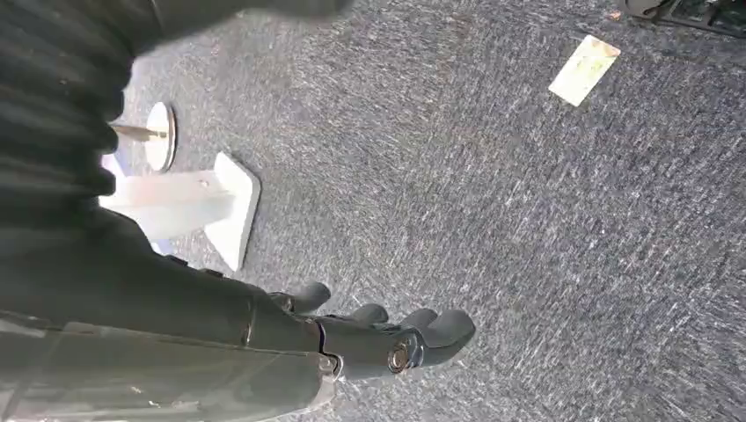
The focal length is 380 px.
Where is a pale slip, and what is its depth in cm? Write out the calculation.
Pixel: (585, 70)
Endpoints: (568, 58), (599, 81)
Span in pixels = sqrt((599 - 568)**2 + (81 - 58)**2) = 39 px
Physical span ~ 5.6 cm
Distance = focal length * physical span / span in pixels = 380 * 5.6 / 39 = 54.6 cm
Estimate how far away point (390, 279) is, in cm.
80.1
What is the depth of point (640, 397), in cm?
51.8
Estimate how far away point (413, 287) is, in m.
0.763
